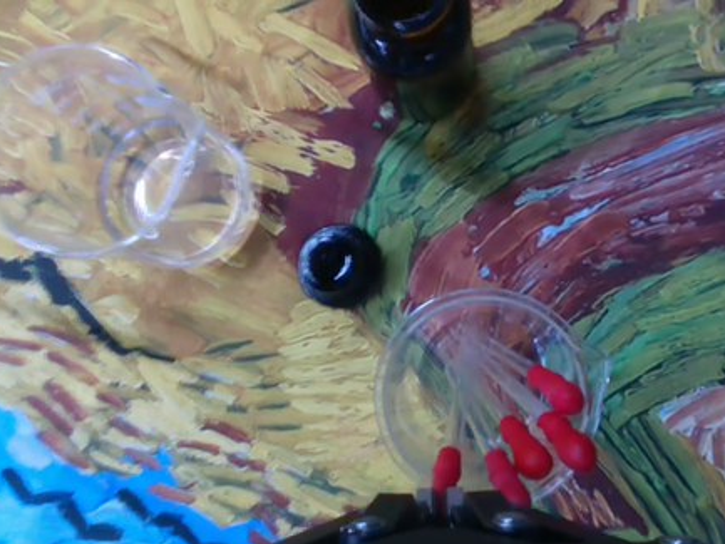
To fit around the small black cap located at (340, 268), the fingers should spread 1.6in.
